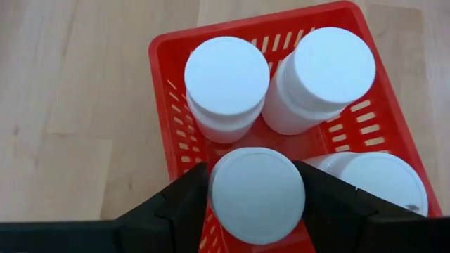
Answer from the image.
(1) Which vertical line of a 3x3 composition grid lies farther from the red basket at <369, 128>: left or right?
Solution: Left.
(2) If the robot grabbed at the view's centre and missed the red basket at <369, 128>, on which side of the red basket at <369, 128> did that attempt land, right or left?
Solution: Left.
